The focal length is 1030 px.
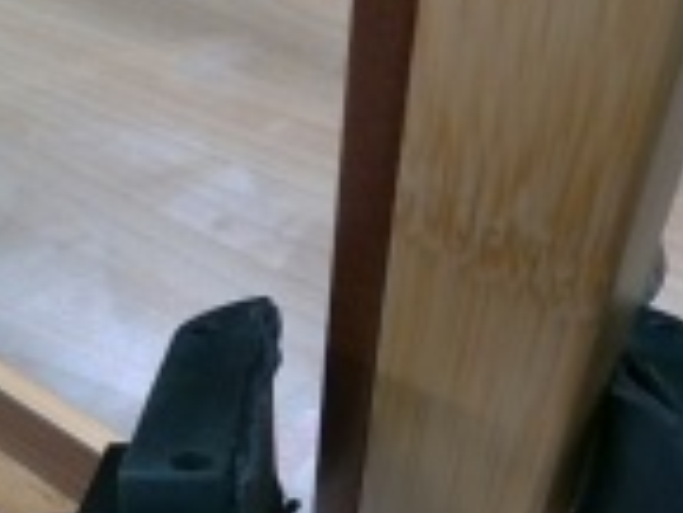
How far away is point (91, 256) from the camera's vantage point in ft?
0.96

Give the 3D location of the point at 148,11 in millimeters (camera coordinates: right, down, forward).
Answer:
(-69, -87, 368)

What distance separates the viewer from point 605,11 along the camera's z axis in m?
0.06

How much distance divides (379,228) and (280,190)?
0.751 feet

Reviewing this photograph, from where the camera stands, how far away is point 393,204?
7.7 cm

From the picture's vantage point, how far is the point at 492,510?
0.09 meters

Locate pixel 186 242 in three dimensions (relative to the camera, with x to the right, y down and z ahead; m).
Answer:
(-0.045, -0.004, 0.295)

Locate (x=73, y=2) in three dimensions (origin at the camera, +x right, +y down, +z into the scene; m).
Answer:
(-0.097, -0.092, 0.374)

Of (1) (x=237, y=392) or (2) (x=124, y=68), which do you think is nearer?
(1) (x=237, y=392)

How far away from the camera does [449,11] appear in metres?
0.07

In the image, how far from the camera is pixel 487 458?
0.08 meters

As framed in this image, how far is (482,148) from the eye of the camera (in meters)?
0.07

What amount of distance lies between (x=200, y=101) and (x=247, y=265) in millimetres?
73

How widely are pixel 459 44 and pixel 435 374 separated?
0.087ft

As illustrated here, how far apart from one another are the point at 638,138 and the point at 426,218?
0.02 m

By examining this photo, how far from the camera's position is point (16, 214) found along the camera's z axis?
1.007 ft

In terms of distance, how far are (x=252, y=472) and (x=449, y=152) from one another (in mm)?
28

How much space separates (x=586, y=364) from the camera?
76 mm
